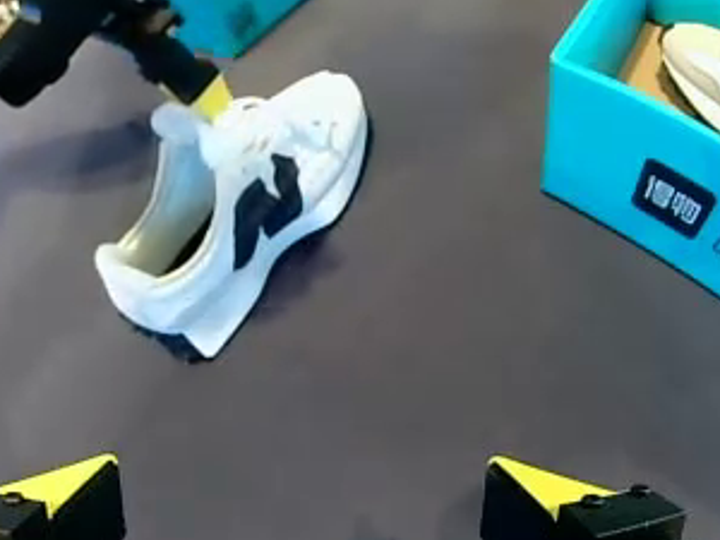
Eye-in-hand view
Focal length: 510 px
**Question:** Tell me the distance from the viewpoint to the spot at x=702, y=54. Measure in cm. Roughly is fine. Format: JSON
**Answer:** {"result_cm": 35}

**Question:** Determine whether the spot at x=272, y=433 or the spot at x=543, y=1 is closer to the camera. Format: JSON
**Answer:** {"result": "spot at x=272, y=433"}

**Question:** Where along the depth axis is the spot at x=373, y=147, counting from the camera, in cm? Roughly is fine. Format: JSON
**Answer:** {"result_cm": 47}

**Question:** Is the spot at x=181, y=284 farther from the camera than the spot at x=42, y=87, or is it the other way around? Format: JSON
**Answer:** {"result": "spot at x=181, y=284"}

